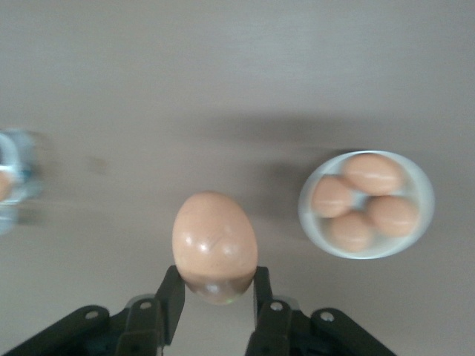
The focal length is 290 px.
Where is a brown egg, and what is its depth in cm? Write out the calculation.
Position in the image: (214, 247)
Edge pixels: (215, 192), (215, 303)
Span in pixels = 303 - 192 = 111 px
Physical span ≈ 5.7 cm
Distance = focal length * physical span / span in pixels = 290 * 5.7 / 111 = 14.9 cm
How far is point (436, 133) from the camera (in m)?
0.295
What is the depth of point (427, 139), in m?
0.298
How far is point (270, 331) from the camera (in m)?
0.096
